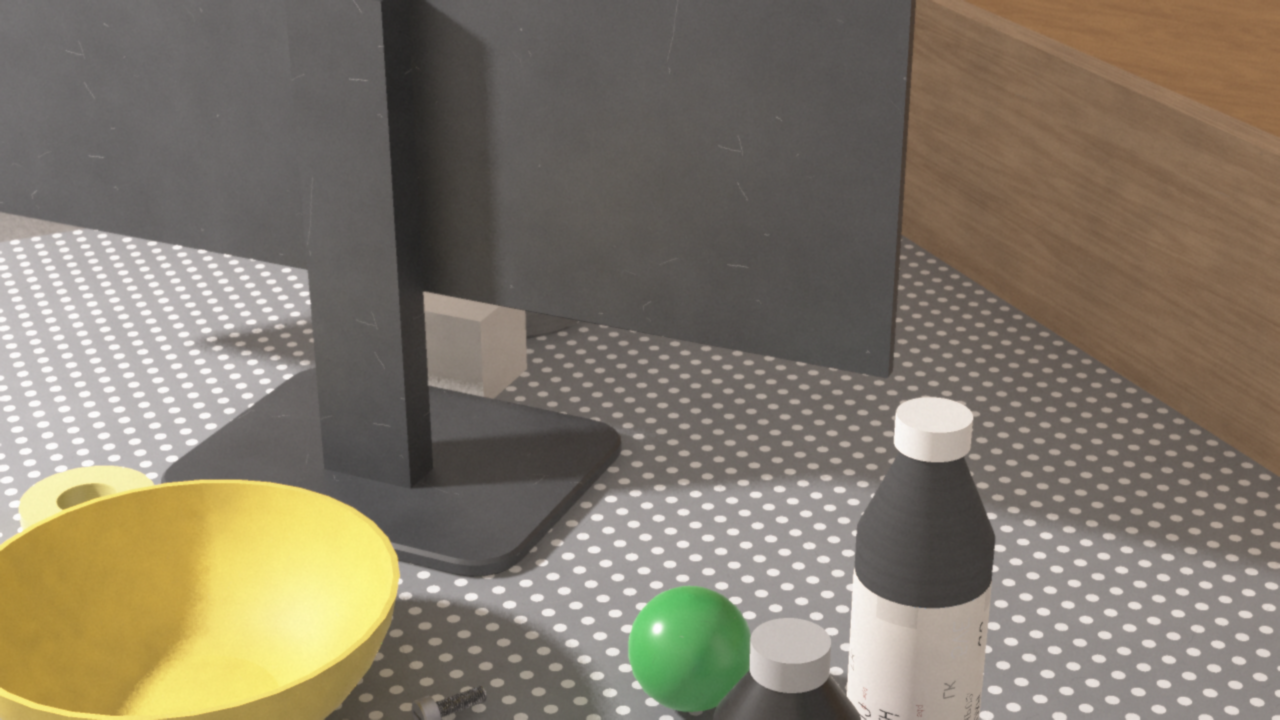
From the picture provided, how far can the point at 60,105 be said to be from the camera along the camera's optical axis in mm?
1073

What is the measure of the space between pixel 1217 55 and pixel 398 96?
10.176 ft

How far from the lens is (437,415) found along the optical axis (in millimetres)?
1123

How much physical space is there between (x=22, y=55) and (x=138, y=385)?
8.61 inches

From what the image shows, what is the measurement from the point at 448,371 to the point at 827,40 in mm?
379

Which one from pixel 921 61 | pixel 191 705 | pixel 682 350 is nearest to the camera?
pixel 191 705

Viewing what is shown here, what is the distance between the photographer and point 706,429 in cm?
112.8

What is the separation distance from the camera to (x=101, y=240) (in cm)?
139.1

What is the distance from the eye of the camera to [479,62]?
95.0 cm

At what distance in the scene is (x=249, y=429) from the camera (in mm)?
1108

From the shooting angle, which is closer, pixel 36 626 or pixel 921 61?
pixel 36 626

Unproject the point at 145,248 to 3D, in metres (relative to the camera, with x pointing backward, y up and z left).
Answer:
(-1.377, 0.080, 0.354)

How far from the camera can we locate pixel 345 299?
101.1cm

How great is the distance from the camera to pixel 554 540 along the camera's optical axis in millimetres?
1016

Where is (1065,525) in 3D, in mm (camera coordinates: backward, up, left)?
(-1029, -89, -228)

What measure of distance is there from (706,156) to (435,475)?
257 mm

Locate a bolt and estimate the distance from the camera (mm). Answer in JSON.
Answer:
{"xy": [447, 705], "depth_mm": 869}

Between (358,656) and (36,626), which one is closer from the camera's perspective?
(358,656)

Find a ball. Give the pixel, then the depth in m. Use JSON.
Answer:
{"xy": [689, 648], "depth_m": 0.849}
